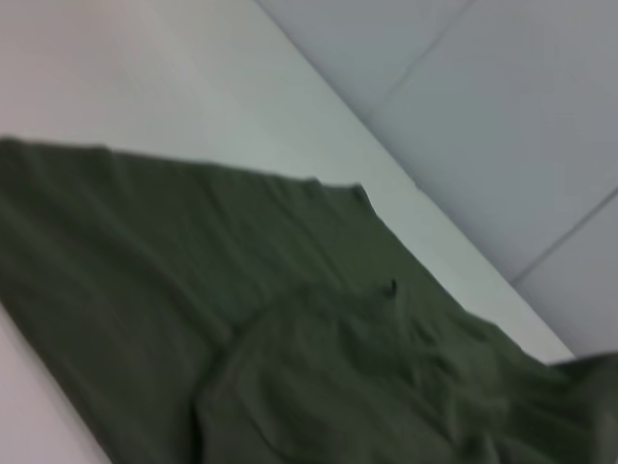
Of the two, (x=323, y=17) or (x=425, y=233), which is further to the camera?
(x=323, y=17)

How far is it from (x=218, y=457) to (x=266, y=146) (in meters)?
0.432

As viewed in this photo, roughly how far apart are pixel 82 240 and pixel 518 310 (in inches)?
26.56

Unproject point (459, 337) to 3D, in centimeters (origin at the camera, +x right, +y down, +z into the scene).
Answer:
(13.3, 9.4, 57.7)

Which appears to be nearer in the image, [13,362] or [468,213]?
[13,362]

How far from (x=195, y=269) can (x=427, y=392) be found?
0.594ft

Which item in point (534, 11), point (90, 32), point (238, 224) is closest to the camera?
point (238, 224)

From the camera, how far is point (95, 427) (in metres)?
0.251

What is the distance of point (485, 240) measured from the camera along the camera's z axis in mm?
1033

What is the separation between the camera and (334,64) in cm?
122.3

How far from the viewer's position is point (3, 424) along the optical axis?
22.9 cm

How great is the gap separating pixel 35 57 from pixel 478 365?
1.356 ft

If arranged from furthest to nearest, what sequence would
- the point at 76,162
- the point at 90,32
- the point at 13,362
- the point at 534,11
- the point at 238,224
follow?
the point at 534,11 > the point at 90,32 > the point at 238,224 > the point at 76,162 > the point at 13,362

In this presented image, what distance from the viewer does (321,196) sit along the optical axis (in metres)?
0.636

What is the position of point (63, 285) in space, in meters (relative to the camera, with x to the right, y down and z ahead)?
(-0.112, 0.024, 0.298)

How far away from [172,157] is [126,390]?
0.247m

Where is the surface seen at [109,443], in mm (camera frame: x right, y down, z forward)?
(-76, 80, 250)

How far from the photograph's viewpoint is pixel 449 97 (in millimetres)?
1090

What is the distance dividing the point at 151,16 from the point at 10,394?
0.592 metres

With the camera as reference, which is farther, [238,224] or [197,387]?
[238,224]

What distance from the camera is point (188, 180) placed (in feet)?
1.537

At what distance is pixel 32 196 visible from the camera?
0.331 metres

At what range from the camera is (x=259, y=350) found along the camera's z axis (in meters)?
0.352
